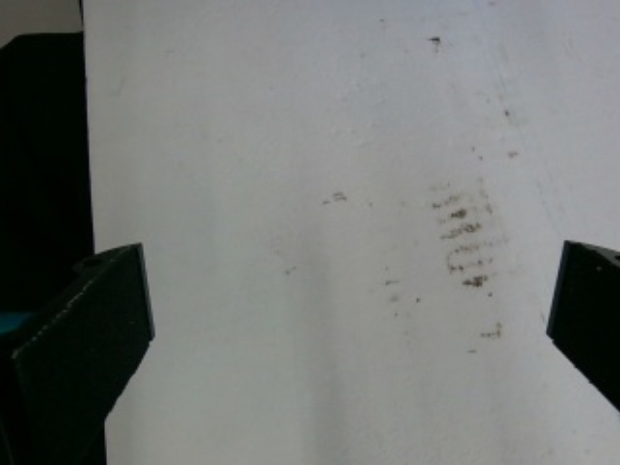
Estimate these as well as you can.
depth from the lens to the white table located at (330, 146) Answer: ~29.2 centimetres.
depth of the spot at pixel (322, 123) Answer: ~29.6 centimetres.
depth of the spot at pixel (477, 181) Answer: ~29.0 centimetres.
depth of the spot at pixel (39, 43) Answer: ~38.0 centimetres.
